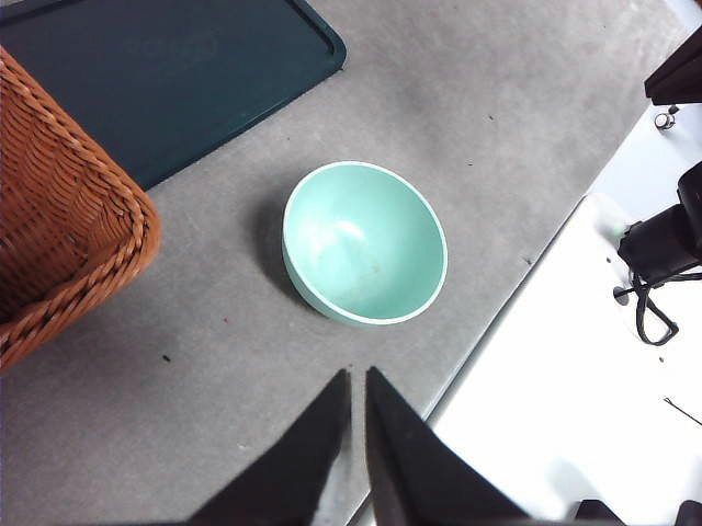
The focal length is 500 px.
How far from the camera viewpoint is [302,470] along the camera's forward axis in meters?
0.08

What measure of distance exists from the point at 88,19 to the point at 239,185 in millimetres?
170

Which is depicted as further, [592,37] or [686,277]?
[592,37]

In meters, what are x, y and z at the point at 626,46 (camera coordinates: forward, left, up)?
(0.689, -0.368, 0.300)

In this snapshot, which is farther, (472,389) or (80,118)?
(472,389)

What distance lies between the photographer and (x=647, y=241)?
483 mm

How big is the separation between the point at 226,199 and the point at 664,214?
404 mm

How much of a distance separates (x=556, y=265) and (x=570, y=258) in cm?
2.3

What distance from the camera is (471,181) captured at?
47.4 cm

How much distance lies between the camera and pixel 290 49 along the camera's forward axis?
1.456ft

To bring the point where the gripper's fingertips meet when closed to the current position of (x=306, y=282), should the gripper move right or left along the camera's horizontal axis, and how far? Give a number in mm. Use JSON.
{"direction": "left", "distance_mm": 34}

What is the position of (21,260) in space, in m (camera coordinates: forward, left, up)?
(0.293, 0.198, 0.002)

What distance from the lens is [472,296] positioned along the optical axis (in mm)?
422

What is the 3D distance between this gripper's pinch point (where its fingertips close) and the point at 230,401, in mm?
217

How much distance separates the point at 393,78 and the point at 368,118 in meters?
0.06

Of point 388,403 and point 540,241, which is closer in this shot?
point 388,403

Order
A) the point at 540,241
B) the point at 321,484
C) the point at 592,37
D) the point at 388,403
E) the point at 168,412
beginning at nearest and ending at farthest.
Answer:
1. the point at 321,484
2. the point at 388,403
3. the point at 168,412
4. the point at 540,241
5. the point at 592,37

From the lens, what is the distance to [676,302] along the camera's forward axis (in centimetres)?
51.5

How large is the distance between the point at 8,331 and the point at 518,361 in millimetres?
349

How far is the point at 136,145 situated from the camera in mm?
354

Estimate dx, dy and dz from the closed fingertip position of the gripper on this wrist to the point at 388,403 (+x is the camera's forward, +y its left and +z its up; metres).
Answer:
(-0.022, -0.005, 0.001)

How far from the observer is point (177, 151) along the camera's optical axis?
36.3 centimetres

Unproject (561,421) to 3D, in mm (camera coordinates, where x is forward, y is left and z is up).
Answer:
(407, -164, -128)

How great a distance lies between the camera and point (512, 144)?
517 millimetres

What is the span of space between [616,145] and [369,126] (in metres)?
0.33

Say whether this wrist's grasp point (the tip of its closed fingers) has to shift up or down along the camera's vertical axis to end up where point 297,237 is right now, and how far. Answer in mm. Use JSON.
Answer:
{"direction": "up", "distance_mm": 49}

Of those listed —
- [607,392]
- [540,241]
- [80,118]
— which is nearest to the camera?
[80,118]
